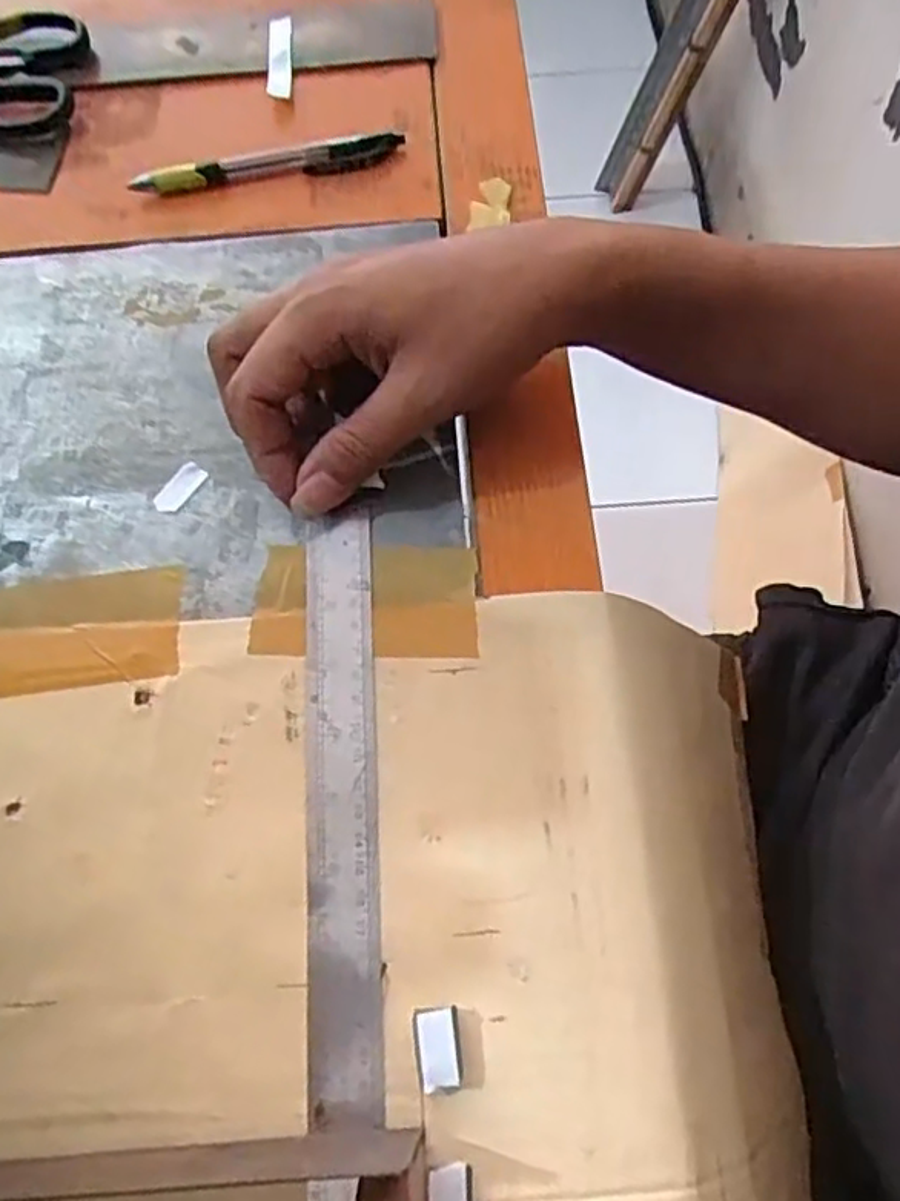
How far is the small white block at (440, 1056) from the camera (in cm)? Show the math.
Edges: (434, 1008), (444, 1093)
Physical size parallel to the image plane ≈ 2.8 cm
Size in pixels = √((444 − 434)² + (1093 − 1008)²) = 86 px
Focal length ≈ 860 px
Depth = focal length × physical size ÷ size in pixels = 860 × 2.8 ÷ 86 = 28.0 cm
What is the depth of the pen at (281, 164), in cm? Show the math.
Edges: (127, 185), (400, 147)
Physical size parallel to the image plane ≈ 13.5 cm
Size in pixels = √((400 − 127)² + (185 − 147)²) = 276 px
Depth = focal length × physical size ÷ size in pixels = 860 × 13.5 ÷ 276 = 42.1 cm
